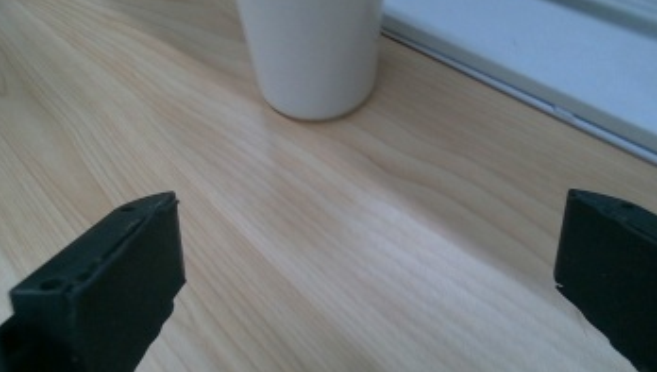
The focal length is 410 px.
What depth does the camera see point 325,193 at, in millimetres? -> That's 192 millimetres.
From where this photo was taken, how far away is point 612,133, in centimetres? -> The camera is 19.9 centimetres from point 612,133.
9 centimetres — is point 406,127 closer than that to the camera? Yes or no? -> No.
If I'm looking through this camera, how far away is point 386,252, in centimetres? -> Roughly 17.4 centimetres.
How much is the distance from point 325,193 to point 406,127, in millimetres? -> Roughly 59 millimetres.
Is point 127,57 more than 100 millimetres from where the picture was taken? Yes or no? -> Yes.
